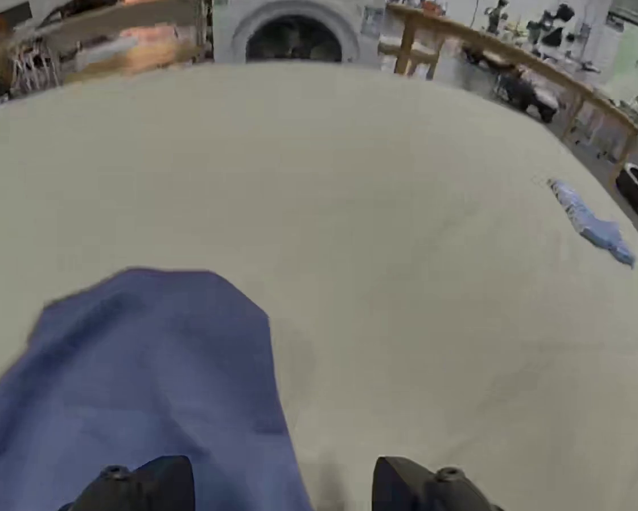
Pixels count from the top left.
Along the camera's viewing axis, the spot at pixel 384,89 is 47.1 cm out.
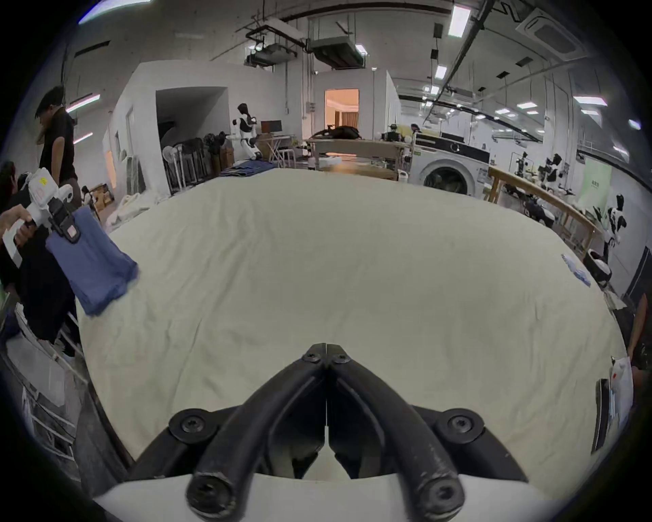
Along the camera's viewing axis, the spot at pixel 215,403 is 13.1 cm out.
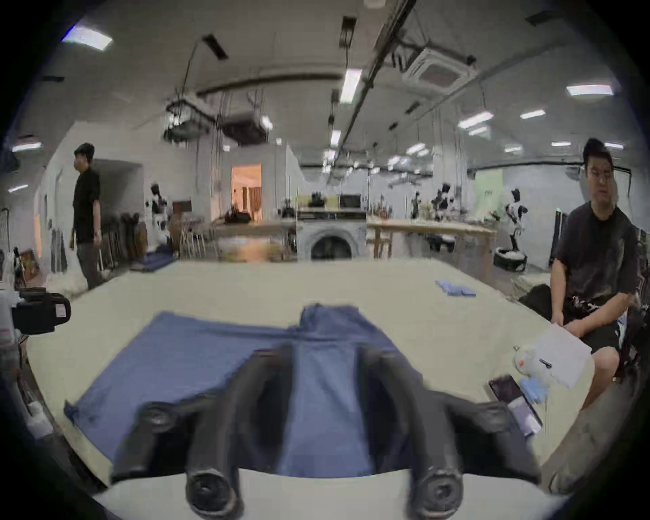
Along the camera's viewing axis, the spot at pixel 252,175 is 588.8 cm out.
